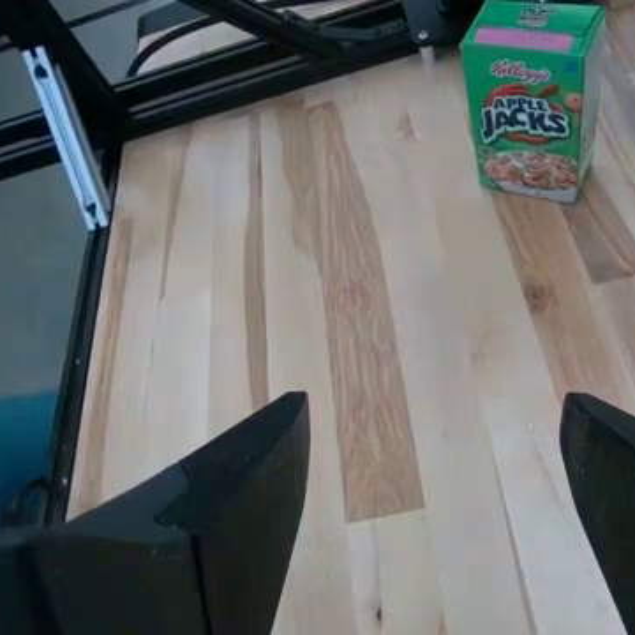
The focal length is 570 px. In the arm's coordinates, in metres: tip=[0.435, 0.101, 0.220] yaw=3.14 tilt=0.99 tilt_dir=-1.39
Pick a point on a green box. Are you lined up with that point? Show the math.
Green box: at (530, 94)
Going straight down, the gripper lands at: (524, 605)
Error right in the image ~ 0.047 m
Error up in the image ~ 0.266 m
Image right, in the arm's axes = (cos(yaw), sin(yaw)) = (cos(3.14), sin(3.14)) = (-1.000, 0.002)
Image up, in the arm's axes = (-sin(yaw), cos(yaw)) = (-0.002, -1.000)
Move = error right * image right + error up * image up = 0.047 * (-1.000, 0.002) + 0.266 * (-0.002, -1.000) = (-0.048, -0.266) m
New position = tip + move = (0.435, 0.101) + (-0.048, -0.266) = (0.387, -0.165) m
Length of the move = sqrt((-0.048)**2 + (-0.266)**2) = 0.270 m
Lined up (within 0.02 m)? 0.270 >= 0.02, so no
